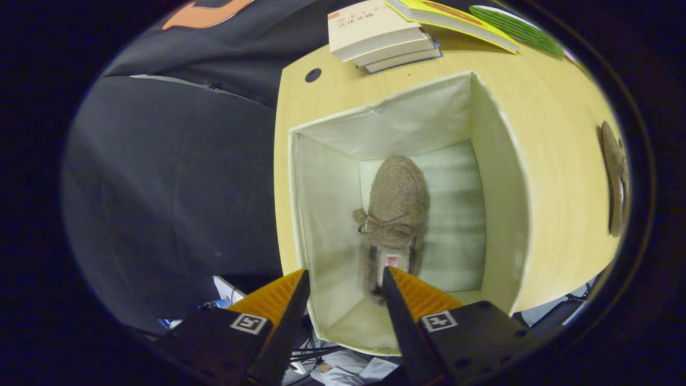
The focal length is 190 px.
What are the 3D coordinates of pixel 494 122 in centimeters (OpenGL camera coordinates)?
(11.9, 6.5, -10.9)

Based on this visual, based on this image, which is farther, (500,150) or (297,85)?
(297,85)

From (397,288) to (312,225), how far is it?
0.118 m

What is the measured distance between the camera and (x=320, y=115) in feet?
1.373

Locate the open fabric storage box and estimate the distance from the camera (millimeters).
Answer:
(496, 196), 158 millimeters

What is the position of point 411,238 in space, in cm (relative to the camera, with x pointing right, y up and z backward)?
(9.0, -6.8, -23.8)

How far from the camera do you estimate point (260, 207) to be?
0.845 m

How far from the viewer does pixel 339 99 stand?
393 millimetres

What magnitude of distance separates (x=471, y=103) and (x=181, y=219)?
88.9 cm

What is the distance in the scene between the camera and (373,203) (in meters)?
0.263

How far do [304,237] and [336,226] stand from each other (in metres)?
0.058

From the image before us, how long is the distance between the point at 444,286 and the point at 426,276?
36 millimetres

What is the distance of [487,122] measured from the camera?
0.127 meters

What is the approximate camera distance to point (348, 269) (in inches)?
9.62

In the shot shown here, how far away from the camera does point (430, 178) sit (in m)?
0.267

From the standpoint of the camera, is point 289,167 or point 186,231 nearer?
point 289,167

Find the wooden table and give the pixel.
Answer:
[558,125]

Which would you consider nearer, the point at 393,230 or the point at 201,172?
the point at 393,230

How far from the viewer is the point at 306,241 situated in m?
0.186

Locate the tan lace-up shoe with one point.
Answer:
(396, 214)
